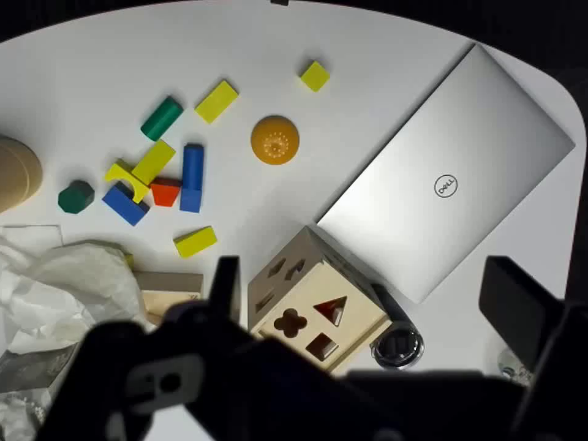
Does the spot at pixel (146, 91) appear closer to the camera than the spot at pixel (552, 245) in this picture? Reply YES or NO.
YES
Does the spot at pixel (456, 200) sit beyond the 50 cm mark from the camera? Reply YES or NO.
YES
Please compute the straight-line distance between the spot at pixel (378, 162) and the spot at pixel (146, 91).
35.3 cm
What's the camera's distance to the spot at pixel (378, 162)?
68.2 cm
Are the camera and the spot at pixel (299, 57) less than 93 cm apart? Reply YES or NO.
YES
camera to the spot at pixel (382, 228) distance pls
71.7 cm
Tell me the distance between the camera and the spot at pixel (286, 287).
61.6 cm
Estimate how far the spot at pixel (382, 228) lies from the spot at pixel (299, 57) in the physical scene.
28.7 cm
